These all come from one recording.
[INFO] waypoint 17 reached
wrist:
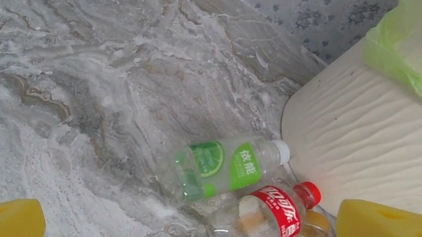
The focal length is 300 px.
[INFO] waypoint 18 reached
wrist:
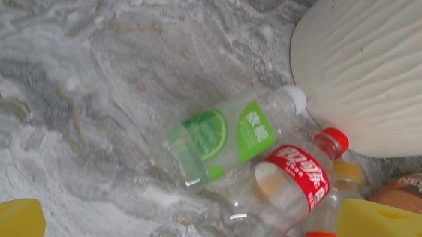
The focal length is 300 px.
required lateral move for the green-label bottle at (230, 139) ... Right
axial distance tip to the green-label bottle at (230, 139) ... 14.1 cm
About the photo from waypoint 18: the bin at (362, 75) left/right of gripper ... Right
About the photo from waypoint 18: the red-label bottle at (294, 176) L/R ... Right
